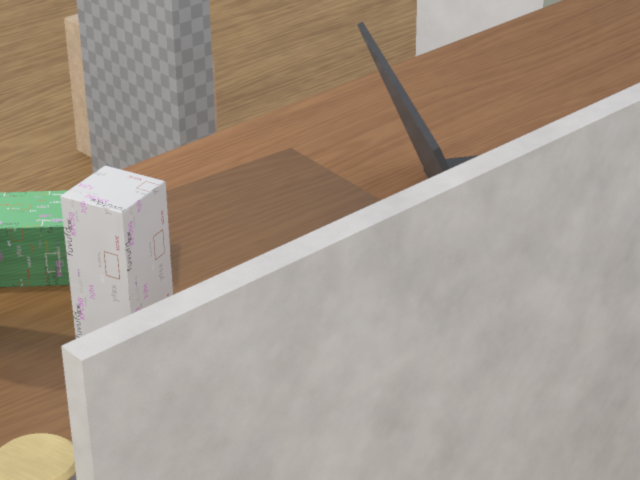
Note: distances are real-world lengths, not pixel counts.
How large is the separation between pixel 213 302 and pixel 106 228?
1.654ft

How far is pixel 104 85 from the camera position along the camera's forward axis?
3.00 meters

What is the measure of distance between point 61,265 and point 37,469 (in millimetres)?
468

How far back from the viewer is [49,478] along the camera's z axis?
3.842 ft

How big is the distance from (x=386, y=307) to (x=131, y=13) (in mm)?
1954

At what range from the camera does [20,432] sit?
140.1cm

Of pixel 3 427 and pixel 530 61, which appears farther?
pixel 530 61

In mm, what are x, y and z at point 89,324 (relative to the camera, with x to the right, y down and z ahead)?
(-222, 81, 1418)

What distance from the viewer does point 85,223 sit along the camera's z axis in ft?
4.46

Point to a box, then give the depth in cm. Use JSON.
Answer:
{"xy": [116, 246], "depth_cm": 135.2}

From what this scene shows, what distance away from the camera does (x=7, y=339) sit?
1540 mm

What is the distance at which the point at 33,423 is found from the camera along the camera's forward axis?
141.3 cm

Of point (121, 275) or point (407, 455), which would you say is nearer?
point (407, 455)

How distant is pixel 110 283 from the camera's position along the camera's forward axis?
54.26 inches

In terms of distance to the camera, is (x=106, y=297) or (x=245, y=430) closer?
(x=245, y=430)

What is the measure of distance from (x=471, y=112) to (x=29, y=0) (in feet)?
8.87

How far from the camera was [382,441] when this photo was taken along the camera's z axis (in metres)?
1.03

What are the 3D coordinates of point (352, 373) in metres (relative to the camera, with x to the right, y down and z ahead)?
(0.022, 0.089, 0.982)
